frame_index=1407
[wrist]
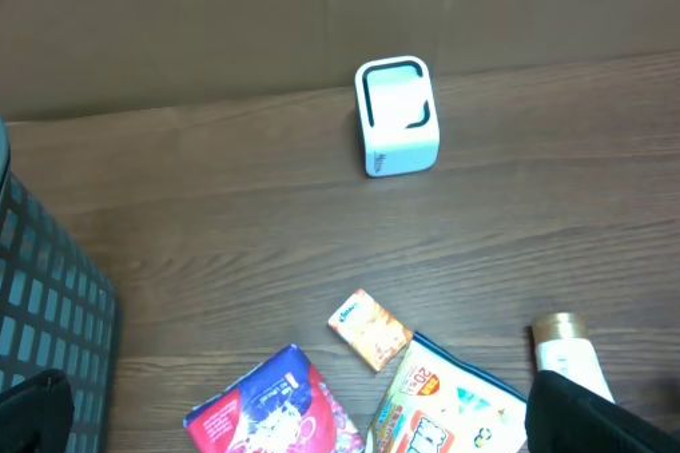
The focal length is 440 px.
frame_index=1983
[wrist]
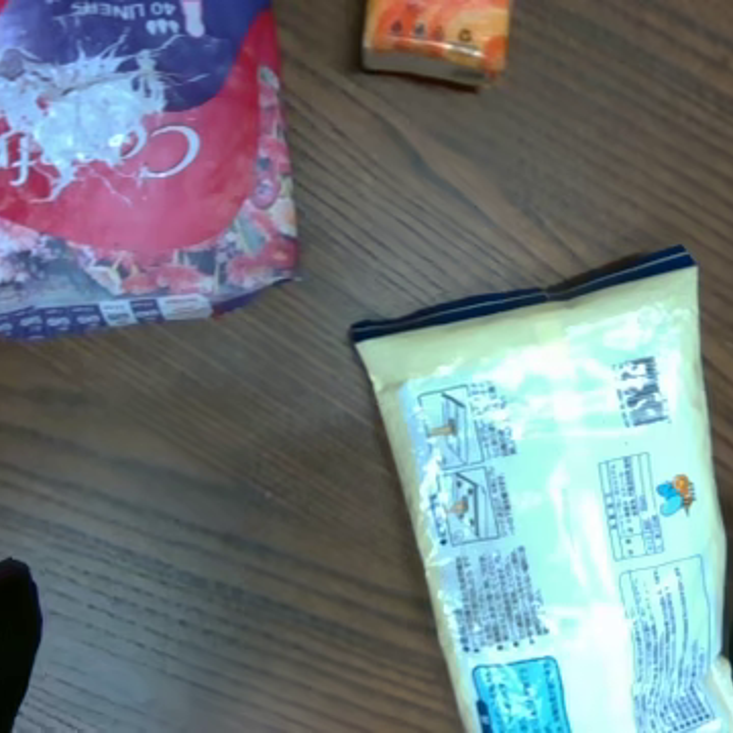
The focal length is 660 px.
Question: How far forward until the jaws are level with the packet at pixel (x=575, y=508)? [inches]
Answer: About 5.3in along the axis.

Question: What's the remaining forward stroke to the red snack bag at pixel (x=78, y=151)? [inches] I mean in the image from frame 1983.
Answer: 5.4in forward.

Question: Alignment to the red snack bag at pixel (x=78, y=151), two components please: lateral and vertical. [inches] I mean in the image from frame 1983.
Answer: Needs 3.5in to the left and 1.7in up to point at the red snack bag at pixel (x=78, y=151).

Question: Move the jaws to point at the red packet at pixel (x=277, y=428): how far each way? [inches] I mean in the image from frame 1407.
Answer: Slide 0.5in to the left and 10.1in down.

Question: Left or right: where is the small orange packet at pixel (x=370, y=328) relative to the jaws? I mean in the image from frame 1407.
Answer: Easy: right.

